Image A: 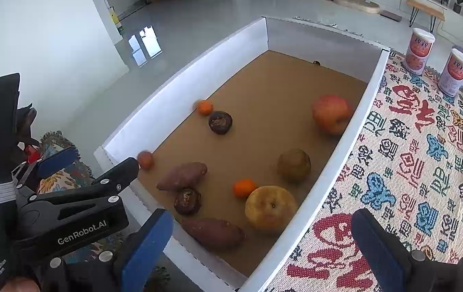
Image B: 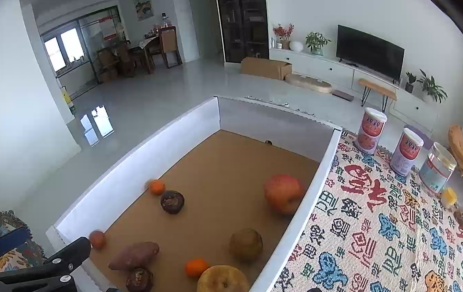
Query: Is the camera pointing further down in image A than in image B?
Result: Yes
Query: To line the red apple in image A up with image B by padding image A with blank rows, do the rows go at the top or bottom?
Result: Top
